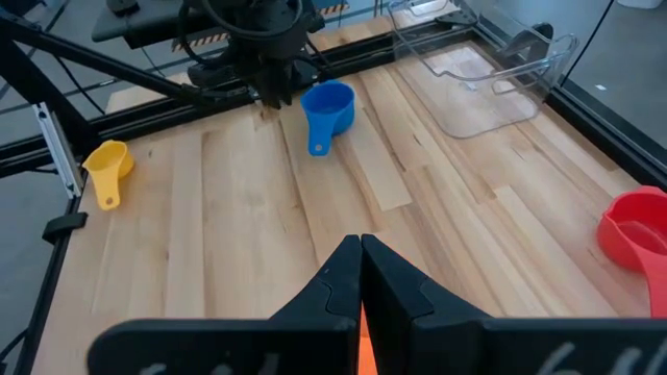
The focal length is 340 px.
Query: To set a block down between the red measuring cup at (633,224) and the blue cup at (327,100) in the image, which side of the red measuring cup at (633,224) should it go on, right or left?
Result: left
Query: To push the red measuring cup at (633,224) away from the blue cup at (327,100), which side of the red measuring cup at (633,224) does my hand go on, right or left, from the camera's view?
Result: left
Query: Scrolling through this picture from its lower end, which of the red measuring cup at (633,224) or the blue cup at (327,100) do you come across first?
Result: the red measuring cup
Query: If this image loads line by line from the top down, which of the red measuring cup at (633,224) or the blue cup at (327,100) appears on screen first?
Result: the blue cup
